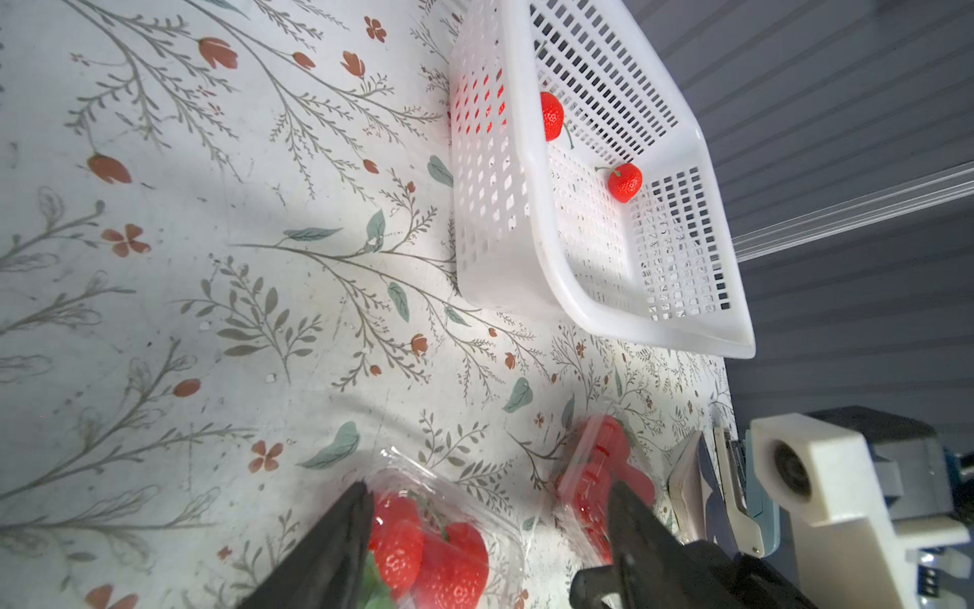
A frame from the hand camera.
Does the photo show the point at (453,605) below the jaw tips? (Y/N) Y.
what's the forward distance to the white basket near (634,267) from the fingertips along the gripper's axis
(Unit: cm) 33.4 cm.
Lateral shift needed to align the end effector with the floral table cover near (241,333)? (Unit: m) Left: 0.103 m.
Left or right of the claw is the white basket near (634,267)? Right.
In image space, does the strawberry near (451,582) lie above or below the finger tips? Below.
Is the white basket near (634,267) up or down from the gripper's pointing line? Down.
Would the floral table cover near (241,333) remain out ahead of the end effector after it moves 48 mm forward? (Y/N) Y.
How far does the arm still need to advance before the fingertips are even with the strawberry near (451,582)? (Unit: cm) 1.5 cm.
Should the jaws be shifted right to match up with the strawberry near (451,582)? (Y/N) N.
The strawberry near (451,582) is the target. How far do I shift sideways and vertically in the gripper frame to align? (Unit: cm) Left: 1.4 cm and down: 7.1 cm.
